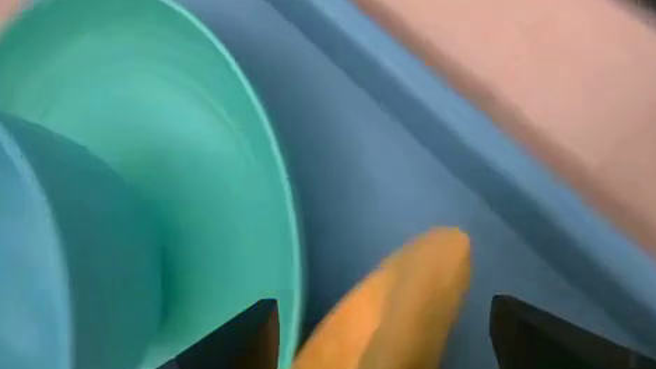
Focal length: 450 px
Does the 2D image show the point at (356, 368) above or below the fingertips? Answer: The point at (356, 368) appears below the fingertips in the 2D image.
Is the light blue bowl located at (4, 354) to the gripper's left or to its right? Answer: Confirmed: left.
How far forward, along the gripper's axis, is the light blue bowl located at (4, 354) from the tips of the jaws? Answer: 2.8 in in the pointing direction.
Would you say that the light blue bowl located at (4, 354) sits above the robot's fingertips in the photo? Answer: No.
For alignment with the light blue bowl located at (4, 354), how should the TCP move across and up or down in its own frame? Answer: It's 6.3 in left and 2.5 in down.
